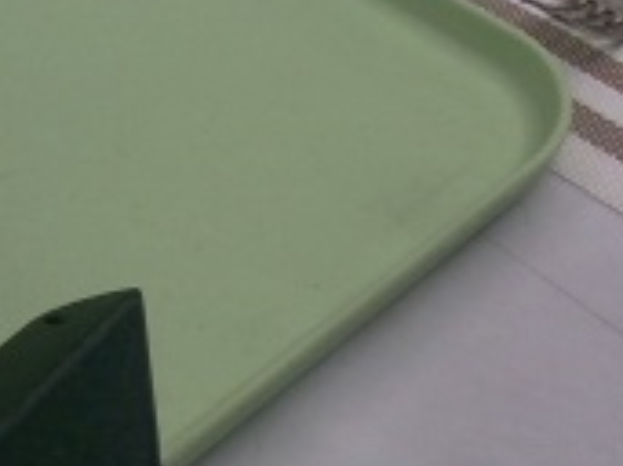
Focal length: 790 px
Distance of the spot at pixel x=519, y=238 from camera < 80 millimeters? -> no
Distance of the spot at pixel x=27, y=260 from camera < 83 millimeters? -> no
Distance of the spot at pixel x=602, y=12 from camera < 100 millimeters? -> no
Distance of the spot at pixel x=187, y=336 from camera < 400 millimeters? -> yes
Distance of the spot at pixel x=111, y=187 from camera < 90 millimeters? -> no
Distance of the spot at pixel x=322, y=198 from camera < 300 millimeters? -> yes
